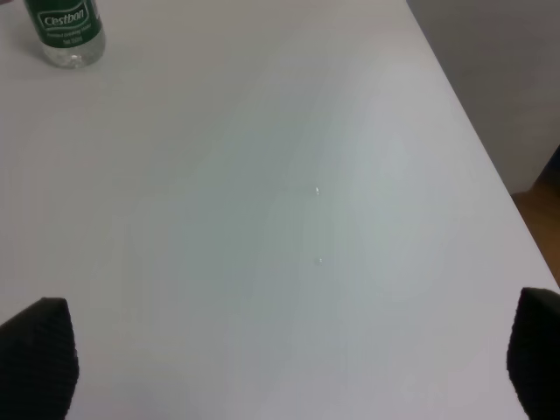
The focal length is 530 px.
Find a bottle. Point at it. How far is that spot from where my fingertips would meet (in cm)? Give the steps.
Where the fingertips would meet: at (298, 348), depth ≈ 12.0 cm
Bottle: at (64, 31), depth ≈ 47.9 cm
Ahead = object depth - fingertip depth = 47.9 - 12.0 = 35.9 cm
Right of the fingertips ≈ -19.7 cm
Down from the fingertips ≈ -19.4 cm
Total distance = √(ahead² + right² + down²) = √(35.9² + (-19.7)² + (-19.4)²) = 45.3 cm
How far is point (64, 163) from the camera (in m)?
0.440
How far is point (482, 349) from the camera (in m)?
0.362
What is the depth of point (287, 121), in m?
0.478
